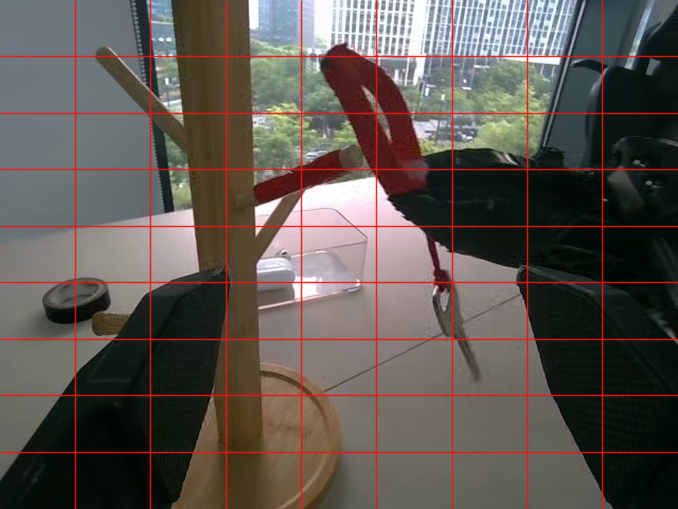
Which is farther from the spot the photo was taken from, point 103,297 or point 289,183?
point 103,297
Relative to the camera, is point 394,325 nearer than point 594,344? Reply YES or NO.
NO
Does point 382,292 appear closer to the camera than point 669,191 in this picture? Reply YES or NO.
NO
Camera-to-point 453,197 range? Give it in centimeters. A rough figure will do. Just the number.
13
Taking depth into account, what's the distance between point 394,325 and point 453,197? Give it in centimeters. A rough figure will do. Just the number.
31
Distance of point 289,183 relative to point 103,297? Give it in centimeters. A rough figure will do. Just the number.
33
